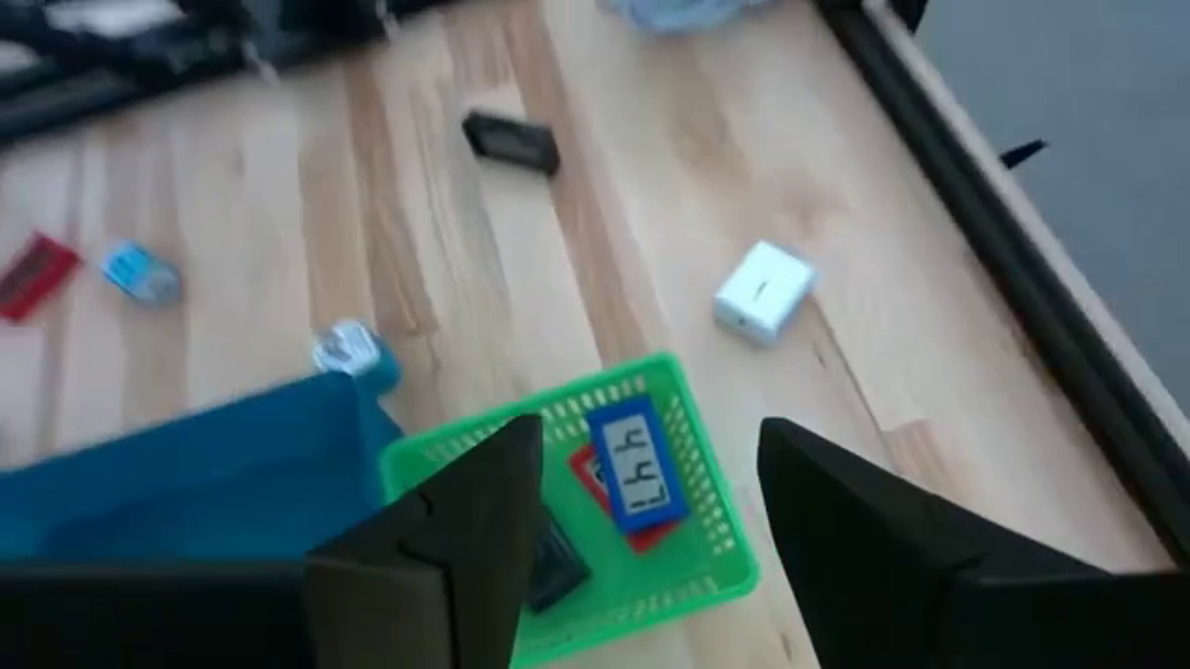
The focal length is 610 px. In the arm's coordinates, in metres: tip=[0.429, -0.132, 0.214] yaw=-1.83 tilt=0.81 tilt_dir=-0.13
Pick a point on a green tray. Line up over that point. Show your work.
Green tray: pixel (646, 588)
Going straight down, the gripper lands at: (675, 558)
Offset right in the image ≈ -0.015 m
Offset up in the image ≈ -0.014 m
Image right, in the arm's axes = (cos(yaw), sin(yaw)) = (cos(-1.83), sin(-1.83)) = (-0.256, -0.967)
Image up, in the arm's axes = (-sin(yaw), cos(yaw)) = (0.967, -0.256)
Move = offset right · image right + offset up · image up = -0.015 · (-0.256, -0.967) + (-0.014) · (0.967, -0.256) = (-0.010, 0.018) m
Goal = tip + move = (0.429, -0.132) + (-0.010, 0.018) = (0.419, -0.114) m
Length of the move = √((-0.010)² + 0.018²) = 0.021 m
Lined up before the move (within 0.02 m)? 0.021 ≥ 0.02, so no
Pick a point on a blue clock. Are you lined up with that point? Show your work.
Blue clock: pixel (646, 495)
Going straight down, the gripper lands at: (675, 558)
Offset right in the image ≈ -0.012 m
Offset up in the image ≈ 0.027 m
Image right, in the arm's axes = (cos(yaw), sin(yaw)) = (cos(-1.83), sin(-1.83)) = (-0.256, -0.967)
Image up, in the arm's axes = (-sin(yaw), cos(yaw)) = (0.967, -0.256)
Move = offset right · image right + offset up · image up = -0.012 · (-0.256, -0.967) + 0.027 · (0.967, -0.256) = (0.029, 0.005) m
Goal = tip + move = (0.429, -0.132) + (0.029, 0.005) = (0.458, -0.127) m
Length of the move = √(0.029² + 0.005²) = 0.029 m
Lined up (within 0.02 m)? 0.029 ≥ 0.02, so no
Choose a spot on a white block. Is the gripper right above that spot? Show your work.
White block: pixel (757, 298)
Going straight down, the gripper lands at: (675, 558)
Offset right in the image ≈ 0.051 m
Offset up in the image ≈ 0.131 m
Image right, in the arm's axes = (cos(yaw), sin(yaw)) = (cos(-1.83), sin(-1.83)) = (-0.256, -0.967)
Image up, in the arm's axes = (-sin(yaw), cos(yaw)) = (0.967, -0.256)
Move = offset right · image right + offset up · image up = 0.051 · (-0.256, -0.967) + 0.131 · (0.967, -0.256) = (0.114, -0.083) m
Goal = tip + move = (0.429, -0.132) + (0.114, -0.083) = (0.543, -0.215) m
Length of the move = √(0.114² + (-0.083)²) = 0.141 m
Lined up (within 0.02 m)? 0.141 ≥ 0.02, so no
